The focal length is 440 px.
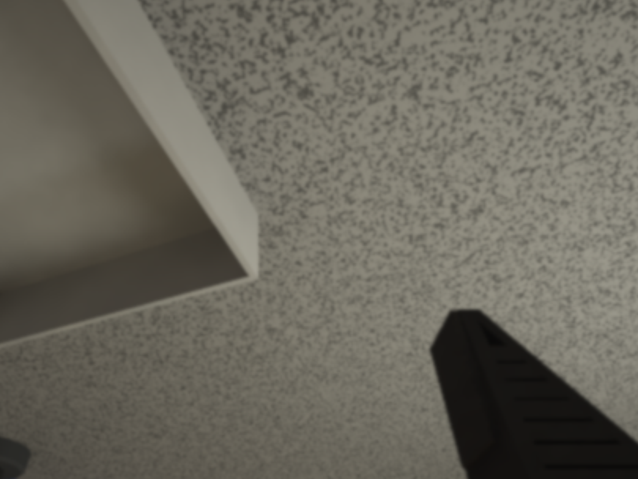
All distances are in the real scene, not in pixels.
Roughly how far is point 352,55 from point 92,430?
42.8 centimetres

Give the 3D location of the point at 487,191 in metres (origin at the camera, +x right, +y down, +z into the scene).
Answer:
(0.086, -0.025, 0.240)

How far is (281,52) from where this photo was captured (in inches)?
6.89

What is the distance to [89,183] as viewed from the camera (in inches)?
8.07

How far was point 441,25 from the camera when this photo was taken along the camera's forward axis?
0.176 metres

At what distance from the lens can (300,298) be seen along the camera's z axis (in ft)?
0.957

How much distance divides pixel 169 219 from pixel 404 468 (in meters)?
0.482

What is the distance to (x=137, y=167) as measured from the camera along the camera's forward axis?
0.202m

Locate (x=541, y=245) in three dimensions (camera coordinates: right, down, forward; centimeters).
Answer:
(12.9, 0.3, 27.5)

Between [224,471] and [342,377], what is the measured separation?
0.869ft

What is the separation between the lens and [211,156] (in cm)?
18.7

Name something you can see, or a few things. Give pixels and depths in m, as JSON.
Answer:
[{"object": "tray", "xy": [0, 134], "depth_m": 0.181}]

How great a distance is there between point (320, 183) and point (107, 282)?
12.7cm

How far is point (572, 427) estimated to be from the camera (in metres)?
0.082

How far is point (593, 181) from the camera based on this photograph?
243 millimetres
